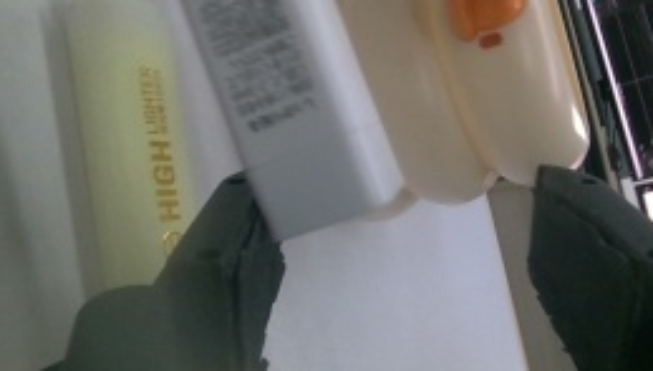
The z-distance from the camera to the point at column 102, row 8 is 5.0 in.
Checking the point at column 586, row 200 against the yellow highlighter at column 129, row 150, the one with less depth is the point at column 586, row 200.
The direct distance between the point at column 265, row 357 and the yellow highlighter at column 129, row 150 works out to 3.0 in.
The distance from the camera to the point at column 265, row 357 is 6.5 in.
Measured from the camera, the point at column 263, row 8 is 3.1 in away.
The point at column 346, row 251 sits 8.8 in from the camera.
The depth of the point at column 278, row 104 is 3.1 in.
